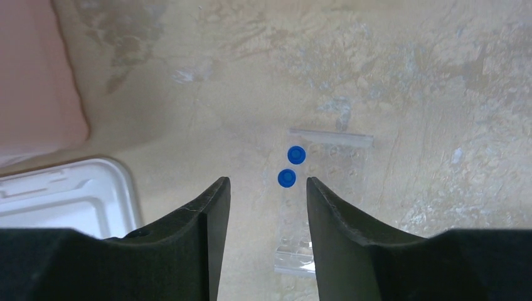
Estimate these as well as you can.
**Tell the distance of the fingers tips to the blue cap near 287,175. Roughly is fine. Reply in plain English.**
Straight-line range from the fingertips to the blue cap near 287,175: 13 centimeters.

